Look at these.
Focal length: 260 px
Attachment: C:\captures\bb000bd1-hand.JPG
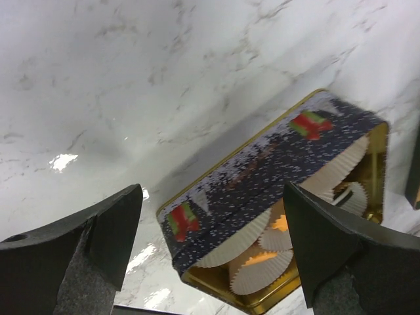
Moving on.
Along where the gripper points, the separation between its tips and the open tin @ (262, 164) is 2.9 cm.
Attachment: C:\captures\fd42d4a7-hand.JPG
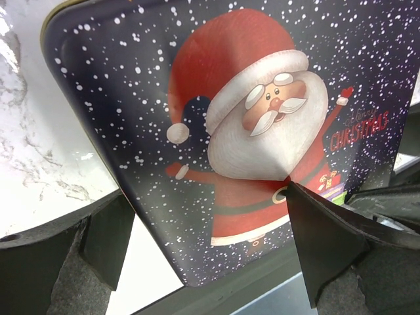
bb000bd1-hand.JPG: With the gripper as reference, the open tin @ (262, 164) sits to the right.
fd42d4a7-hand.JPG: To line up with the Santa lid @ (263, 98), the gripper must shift right.
